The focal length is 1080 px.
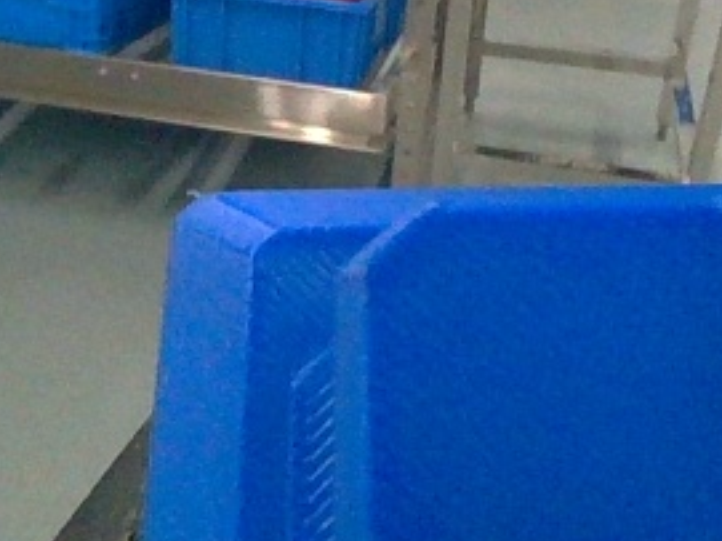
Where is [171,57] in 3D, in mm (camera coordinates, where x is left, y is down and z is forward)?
(329, -372, 1857)

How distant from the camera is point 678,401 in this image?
0.211 ft

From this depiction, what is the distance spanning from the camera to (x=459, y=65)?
6.333 feet

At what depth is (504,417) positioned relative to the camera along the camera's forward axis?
0.207ft

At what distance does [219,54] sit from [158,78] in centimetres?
11.6

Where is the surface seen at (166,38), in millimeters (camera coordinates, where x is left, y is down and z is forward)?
(360, -431, 1977)

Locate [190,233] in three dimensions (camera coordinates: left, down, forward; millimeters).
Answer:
(11, -3, 71)

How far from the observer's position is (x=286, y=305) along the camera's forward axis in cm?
6.8

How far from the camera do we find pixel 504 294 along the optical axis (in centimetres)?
6.5

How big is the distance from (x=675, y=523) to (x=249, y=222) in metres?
0.032

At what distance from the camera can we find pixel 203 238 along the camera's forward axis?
0.230ft

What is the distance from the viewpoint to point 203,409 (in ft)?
0.220

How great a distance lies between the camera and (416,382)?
0.063m

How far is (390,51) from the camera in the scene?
197.2 cm

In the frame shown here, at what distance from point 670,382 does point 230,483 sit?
0.027 m
